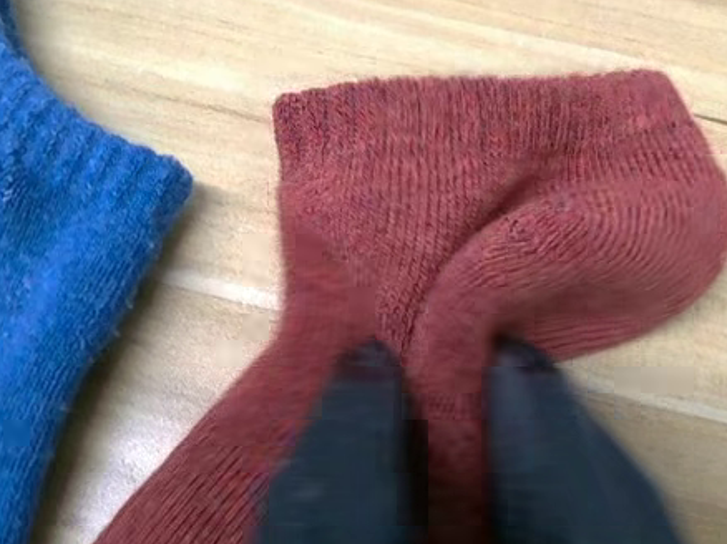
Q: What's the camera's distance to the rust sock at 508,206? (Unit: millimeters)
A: 103 mm.
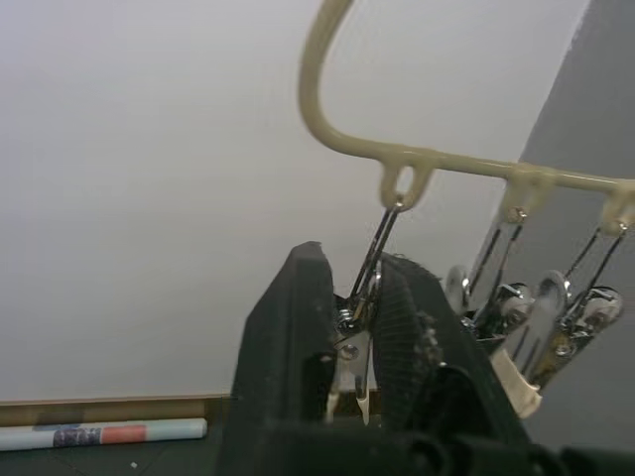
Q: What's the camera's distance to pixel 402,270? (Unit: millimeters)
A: 86 mm.
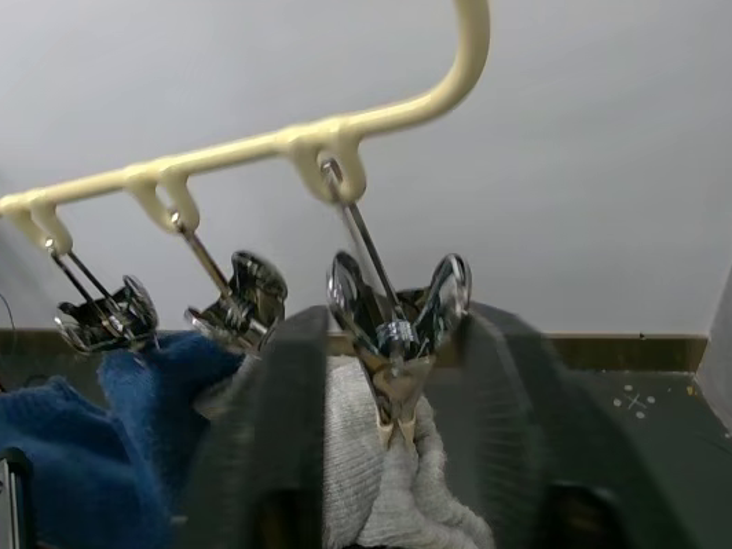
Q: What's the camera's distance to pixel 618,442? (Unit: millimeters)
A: 69 mm.
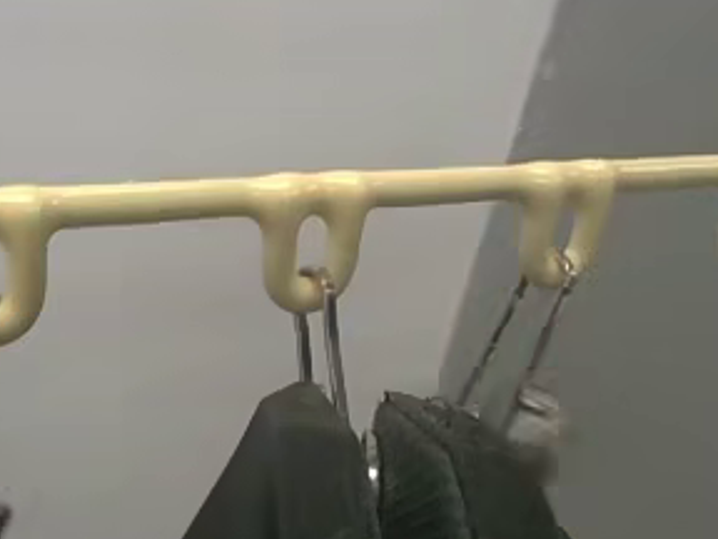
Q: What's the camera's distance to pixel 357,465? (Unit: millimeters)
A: 79 mm.
